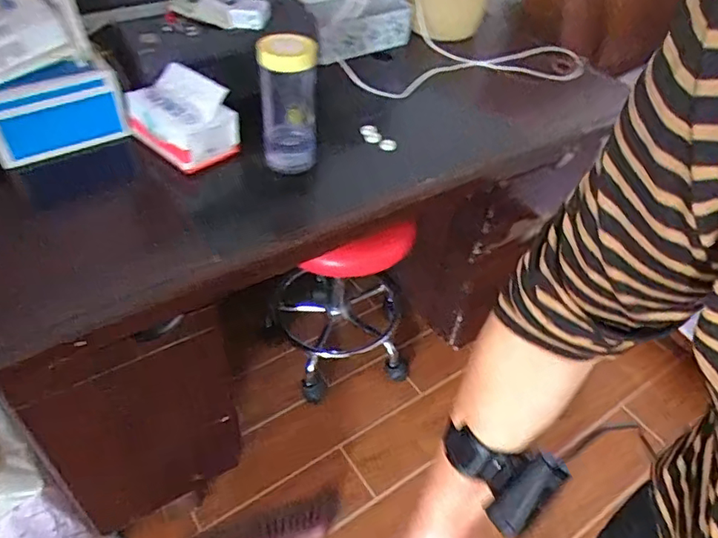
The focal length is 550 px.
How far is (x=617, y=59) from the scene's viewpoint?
145.2 cm

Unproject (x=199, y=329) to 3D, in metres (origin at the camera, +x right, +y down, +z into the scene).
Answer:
(-0.225, 0.085, 0.778)

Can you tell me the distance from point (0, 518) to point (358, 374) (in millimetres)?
809

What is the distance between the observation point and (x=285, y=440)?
1352 millimetres

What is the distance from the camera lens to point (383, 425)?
4.307 feet

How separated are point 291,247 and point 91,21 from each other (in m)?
0.531

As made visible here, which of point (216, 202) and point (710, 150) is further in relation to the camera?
point (216, 202)

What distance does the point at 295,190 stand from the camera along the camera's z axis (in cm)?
99.5

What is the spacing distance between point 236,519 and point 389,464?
1.158 ft

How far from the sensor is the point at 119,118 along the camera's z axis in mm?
820

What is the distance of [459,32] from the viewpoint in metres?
1.149

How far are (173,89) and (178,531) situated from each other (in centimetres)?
90.9

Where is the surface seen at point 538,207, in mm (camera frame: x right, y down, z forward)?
(363, -125, 1120)

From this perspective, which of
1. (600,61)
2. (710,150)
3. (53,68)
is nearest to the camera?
(710,150)

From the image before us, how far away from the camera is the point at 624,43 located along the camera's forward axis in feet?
4.703

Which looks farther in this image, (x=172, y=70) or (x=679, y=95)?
(x=172, y=70)

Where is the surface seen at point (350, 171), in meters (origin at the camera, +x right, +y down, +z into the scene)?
(-0.017, -0.192, 1.088)

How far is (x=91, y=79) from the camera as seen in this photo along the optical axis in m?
0.778

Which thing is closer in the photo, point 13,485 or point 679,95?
point 679,95

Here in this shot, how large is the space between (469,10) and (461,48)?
75 millimetres

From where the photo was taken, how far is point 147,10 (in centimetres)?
92.3

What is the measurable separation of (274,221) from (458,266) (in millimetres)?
409

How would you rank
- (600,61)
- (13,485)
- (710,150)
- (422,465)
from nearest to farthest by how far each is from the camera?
(710,150) < (13,485) < (422,465) < (600,61)
